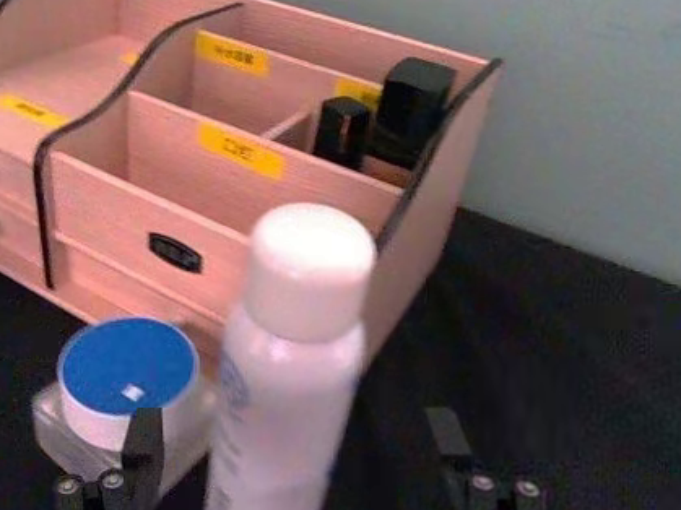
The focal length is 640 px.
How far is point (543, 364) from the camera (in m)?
0.351
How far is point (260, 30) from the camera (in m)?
0.411
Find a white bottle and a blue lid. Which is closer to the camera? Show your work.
White bottle: at (293, 338), depth: about 17.9 cm
Blue lid: at (124, 364), depth: about 24.9 cm
Depths: 17.9 < 24.9
Answer: white bottle
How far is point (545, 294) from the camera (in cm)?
40.3
